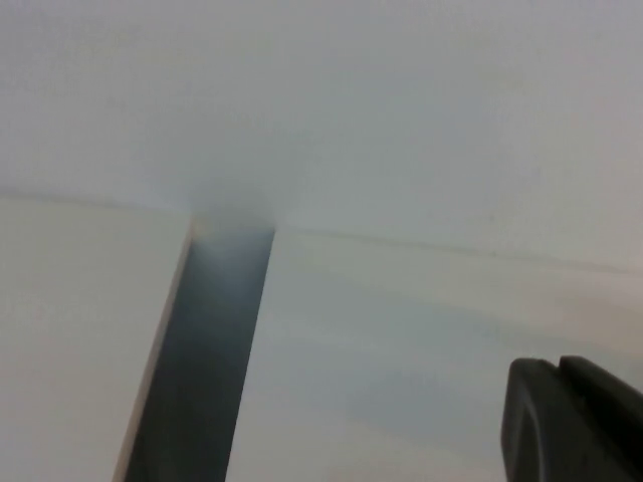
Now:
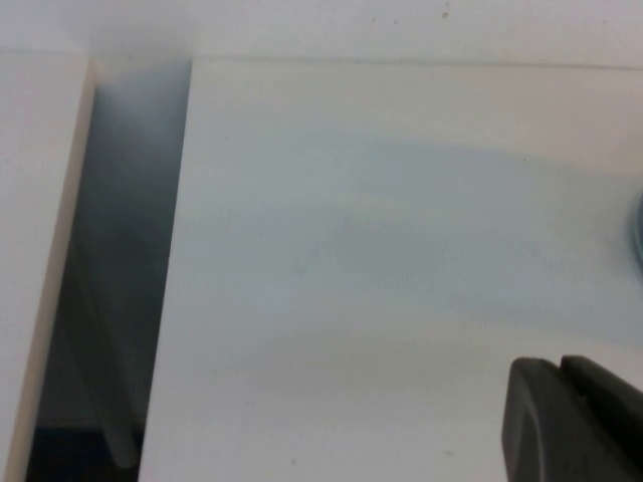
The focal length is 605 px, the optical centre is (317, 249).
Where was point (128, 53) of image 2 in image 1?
[224, 218]
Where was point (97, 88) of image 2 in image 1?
[193, 244]
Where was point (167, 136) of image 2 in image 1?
[243, 287]
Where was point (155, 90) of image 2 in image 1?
[240, 249]
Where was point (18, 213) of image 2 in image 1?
[117, 341]
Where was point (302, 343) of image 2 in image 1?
out of view
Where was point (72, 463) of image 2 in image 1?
out of view
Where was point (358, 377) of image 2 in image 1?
out of view
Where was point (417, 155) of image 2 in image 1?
[467, 327]
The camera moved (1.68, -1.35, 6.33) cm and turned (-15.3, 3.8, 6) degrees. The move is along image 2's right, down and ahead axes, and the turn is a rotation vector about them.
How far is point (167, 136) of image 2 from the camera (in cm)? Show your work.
Same point in image 1: (243, 287)
Lens distortion: small
Without the rotation = (243, 287) rotated by (15.3, -3.8, -6) degrees = (196, 133)
Disparity in x = 196 - 167 = 29 px
Pixels from centre = 196 - 317 = -121 px
Depth = (focal length × move right - pixels from centre × move ahead) / disparity = (605 × 1.68 - (-121) × 6.33) / 29 = (1016.4 - (-765.93)) / 29 = 1782.33 / 29 = 61.5 cm
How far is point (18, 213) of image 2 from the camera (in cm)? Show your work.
Same point in image 1: (117, 341)
Lens distortion: small
Without the rotation = (117, 341) rotated by (15.3, -3.8, -6) degrees = (76, 202)
Disparity in x = 76 - 18 = 58 px
Pixels from centre = 76 - 317 = -241 px
Depth = (focal length × move right - pixels from centre × move ahead) / disparity = (605 × 1.68 - (-241) × 6.33) / 58 = (1016.4 - (-1525.53)) / 58 = 2541.93 / 58 = 43.8 cm
